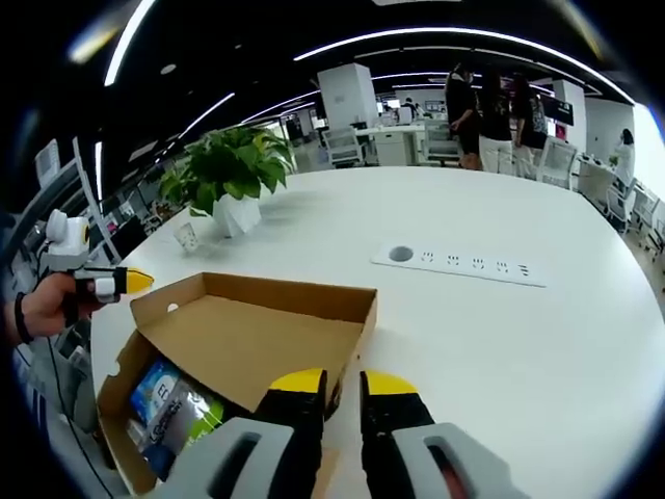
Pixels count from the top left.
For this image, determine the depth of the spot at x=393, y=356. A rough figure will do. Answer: about 22 centimeters
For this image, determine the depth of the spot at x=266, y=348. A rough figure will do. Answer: about 20 centimeters
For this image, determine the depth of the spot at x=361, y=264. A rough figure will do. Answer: about 36 centimeters
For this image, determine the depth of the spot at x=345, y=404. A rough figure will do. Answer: about 19 centimeters
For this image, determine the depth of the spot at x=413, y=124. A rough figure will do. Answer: about 412 centimeters
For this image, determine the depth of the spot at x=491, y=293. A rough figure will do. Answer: about 25 centimeters
